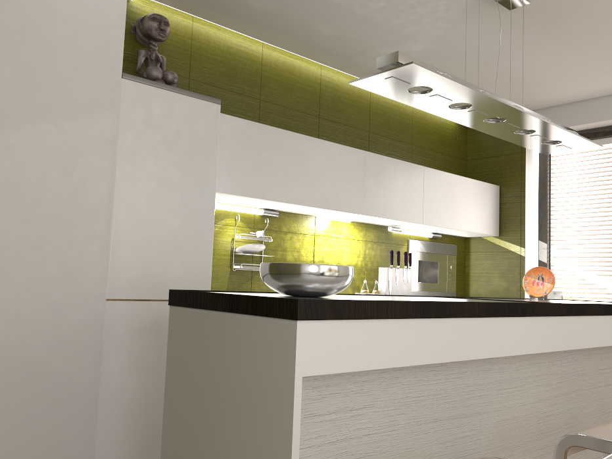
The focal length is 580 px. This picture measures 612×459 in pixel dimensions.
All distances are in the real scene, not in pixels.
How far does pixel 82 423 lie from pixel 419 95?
198 cm

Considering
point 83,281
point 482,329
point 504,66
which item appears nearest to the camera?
point 482,329

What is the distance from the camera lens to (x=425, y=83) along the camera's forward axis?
234 cm

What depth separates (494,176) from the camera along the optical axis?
16.7 ft

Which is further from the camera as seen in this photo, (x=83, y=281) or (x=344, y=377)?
(x=83, y=281)

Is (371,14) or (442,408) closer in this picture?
(442,408)

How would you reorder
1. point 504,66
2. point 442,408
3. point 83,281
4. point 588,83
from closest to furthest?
point 442,408, point 83,281, point 504,66, point 588,83

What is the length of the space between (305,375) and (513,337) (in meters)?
1.04

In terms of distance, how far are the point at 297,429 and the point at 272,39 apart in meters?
2.73

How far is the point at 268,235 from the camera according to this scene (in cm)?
373

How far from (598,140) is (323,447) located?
3.87 meters

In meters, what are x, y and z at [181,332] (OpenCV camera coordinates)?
(-0.41, 0.33, 1.89)

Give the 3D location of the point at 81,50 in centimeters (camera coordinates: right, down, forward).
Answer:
(-97, -77, 249)

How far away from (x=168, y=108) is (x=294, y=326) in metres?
1.65

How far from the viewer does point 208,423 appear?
172cm

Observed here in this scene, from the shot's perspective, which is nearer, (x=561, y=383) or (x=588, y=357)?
(x=561, y=383)

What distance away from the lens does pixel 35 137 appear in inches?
92.4

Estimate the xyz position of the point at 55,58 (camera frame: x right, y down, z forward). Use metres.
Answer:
(-1.05, -0.72, 2.41)

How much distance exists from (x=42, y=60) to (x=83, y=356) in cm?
124

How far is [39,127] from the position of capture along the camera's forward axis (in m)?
2.36

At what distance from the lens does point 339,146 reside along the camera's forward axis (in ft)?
12.2

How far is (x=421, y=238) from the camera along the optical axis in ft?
15.8

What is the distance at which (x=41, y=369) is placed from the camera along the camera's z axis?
2327 millimetres
